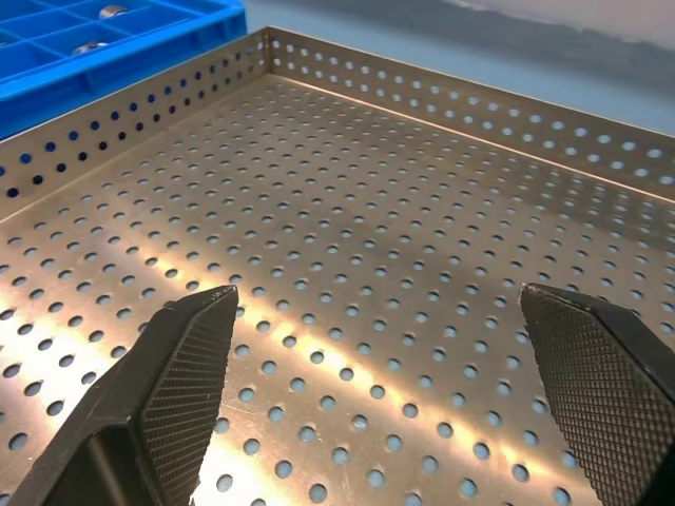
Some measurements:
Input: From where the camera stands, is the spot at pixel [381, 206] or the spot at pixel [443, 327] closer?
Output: spot at pixel [443, 327]
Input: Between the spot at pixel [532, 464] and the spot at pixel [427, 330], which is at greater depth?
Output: spot at pixel [427, 330]
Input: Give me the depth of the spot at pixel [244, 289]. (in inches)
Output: 9.3
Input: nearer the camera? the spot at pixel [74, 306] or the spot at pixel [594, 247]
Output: spot at pixel [74, 306]
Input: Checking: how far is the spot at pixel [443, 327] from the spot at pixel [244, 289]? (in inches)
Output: 4.4
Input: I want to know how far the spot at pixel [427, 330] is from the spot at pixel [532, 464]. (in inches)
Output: 3.0
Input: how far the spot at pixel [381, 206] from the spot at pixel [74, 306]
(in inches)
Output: 7.6
